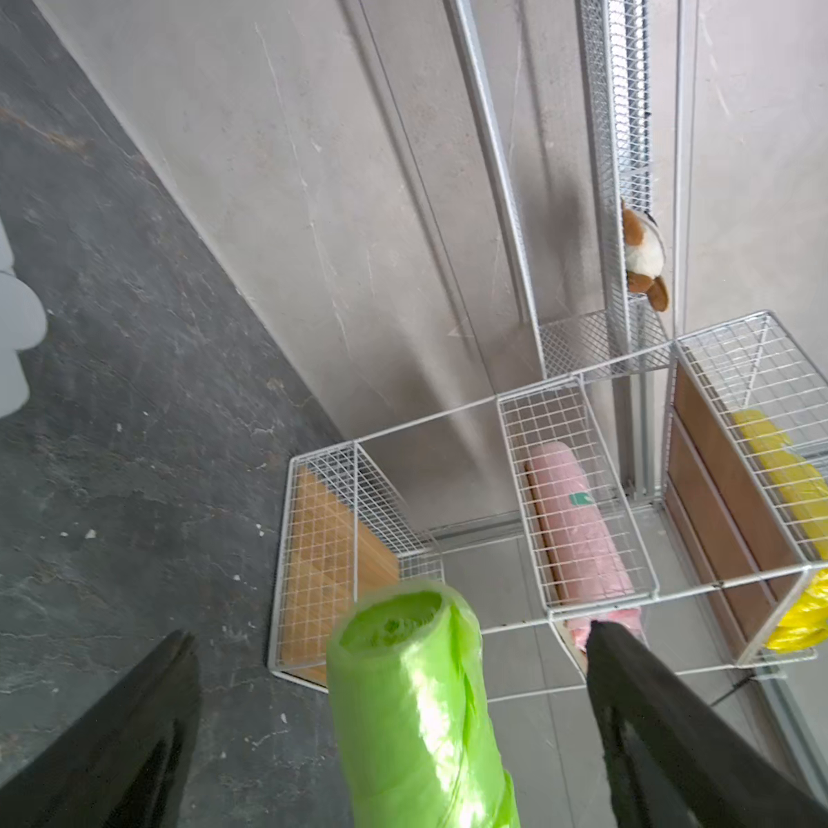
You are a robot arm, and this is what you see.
(1) Trimming the picture from its right side, which would disappear sooner: the outermost pink roll located at (588,576) or the green roll located at (423,769)? Answer in JSON.
Solution: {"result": "the outermost pink roll"}
(2) To move the view from the outermost pink roll located at (588,576) over to the green roll located at (423,769), should the camera pan right or left? Answer in JSON.
Solution: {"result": "left"}
